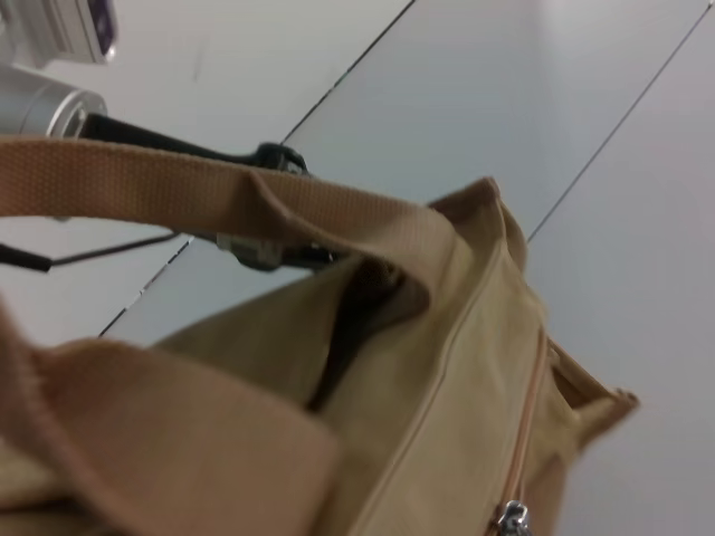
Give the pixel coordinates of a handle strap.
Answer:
(222, 201)

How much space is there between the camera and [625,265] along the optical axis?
0.679m

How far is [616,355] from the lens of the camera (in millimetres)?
634

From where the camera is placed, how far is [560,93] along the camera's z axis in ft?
2.730

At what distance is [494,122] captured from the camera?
2.765 ft

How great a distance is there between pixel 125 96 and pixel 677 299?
626 mm

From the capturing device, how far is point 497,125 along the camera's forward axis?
83.7 centimetres

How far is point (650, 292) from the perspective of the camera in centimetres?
65.6

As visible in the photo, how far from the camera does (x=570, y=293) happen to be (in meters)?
0.682

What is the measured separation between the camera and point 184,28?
2.613 ft

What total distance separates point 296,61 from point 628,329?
0.559 metres

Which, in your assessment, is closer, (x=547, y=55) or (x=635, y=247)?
(x=635, y=247)

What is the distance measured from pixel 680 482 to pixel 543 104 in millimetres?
466

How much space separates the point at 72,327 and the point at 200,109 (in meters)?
0.311

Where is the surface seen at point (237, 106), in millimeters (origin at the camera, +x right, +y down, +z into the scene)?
(-167, -213, 887)

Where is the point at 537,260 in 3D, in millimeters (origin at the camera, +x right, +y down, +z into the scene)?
(182, -9, 714)

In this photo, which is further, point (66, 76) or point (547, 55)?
point (547, 55)

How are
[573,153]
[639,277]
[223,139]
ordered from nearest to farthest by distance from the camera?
[639,277]
[573,153]
[223,139]

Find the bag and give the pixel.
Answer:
(447, 369)
